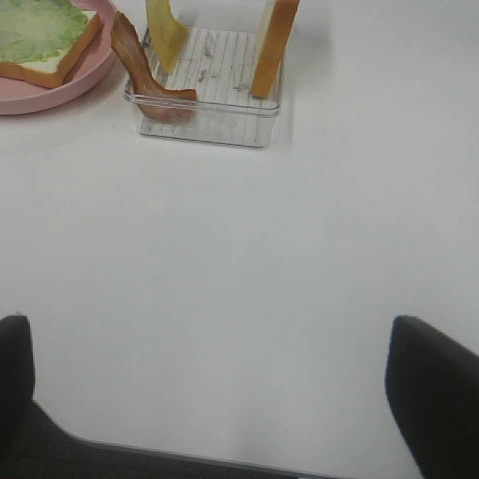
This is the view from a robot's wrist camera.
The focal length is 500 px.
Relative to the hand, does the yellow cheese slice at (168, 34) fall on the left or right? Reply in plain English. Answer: Left, judging by the image.
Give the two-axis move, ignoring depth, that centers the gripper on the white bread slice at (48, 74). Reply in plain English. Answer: Needs 5.5 inches left and 1.4 inches up to point at the white bread slice at (48, 74).
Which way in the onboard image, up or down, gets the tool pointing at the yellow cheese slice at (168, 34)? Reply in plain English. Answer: Up, in the camera frame.
